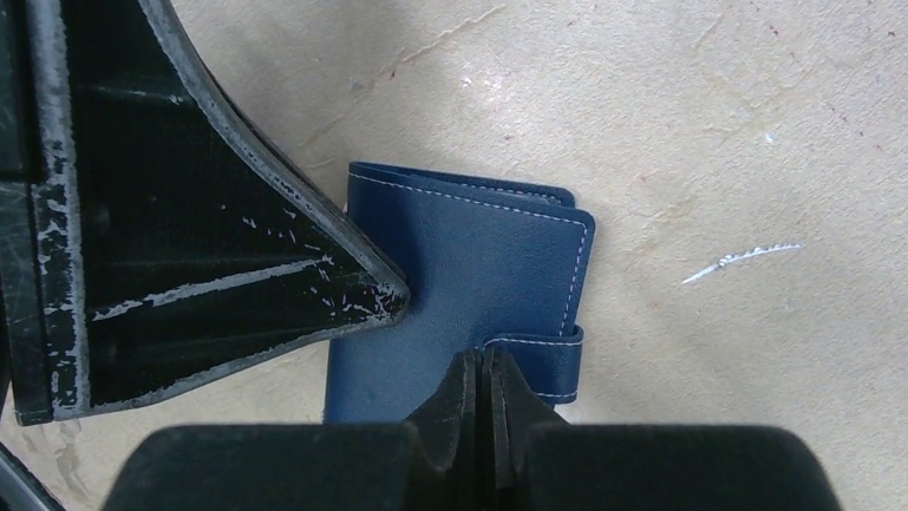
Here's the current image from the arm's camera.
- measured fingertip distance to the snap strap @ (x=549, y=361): 2.2 cm
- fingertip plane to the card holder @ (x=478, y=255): 3.0 cm
